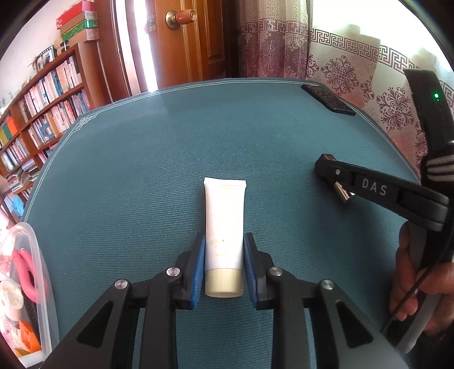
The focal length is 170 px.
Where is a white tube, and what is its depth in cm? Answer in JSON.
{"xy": [224, 195], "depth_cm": 13.5}
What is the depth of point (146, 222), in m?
0.147
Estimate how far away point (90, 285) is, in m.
0.105
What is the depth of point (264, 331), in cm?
9.0
